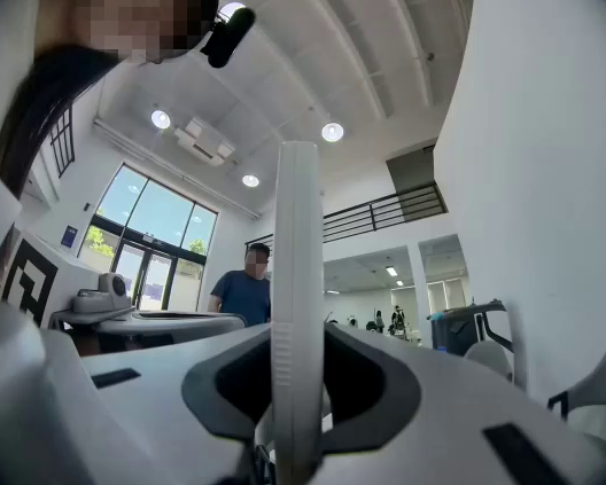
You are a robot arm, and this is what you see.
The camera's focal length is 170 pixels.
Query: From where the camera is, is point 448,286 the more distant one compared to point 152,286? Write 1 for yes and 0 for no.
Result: 1
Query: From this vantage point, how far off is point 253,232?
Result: 6.52 m.
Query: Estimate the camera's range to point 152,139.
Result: 3.70 m.
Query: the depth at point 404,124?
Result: 3.88 m.
